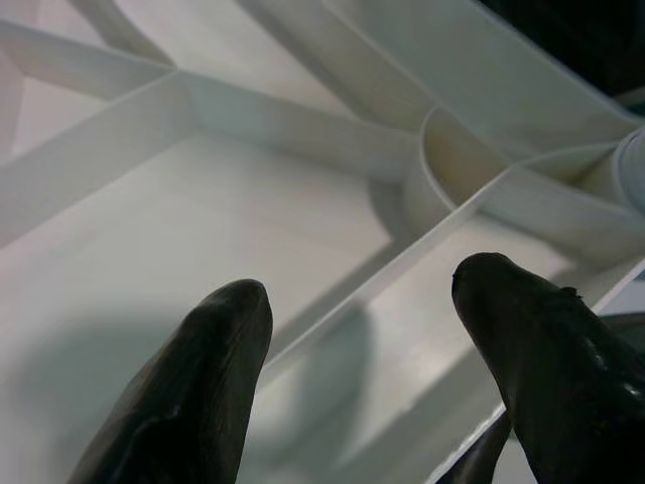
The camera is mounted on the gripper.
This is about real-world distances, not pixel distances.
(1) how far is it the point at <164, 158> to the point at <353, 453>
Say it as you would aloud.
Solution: Fifteen centimetres
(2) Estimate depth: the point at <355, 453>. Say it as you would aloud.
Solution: Fourteen centimetres
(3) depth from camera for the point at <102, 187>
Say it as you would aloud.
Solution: Eighteen centimetres
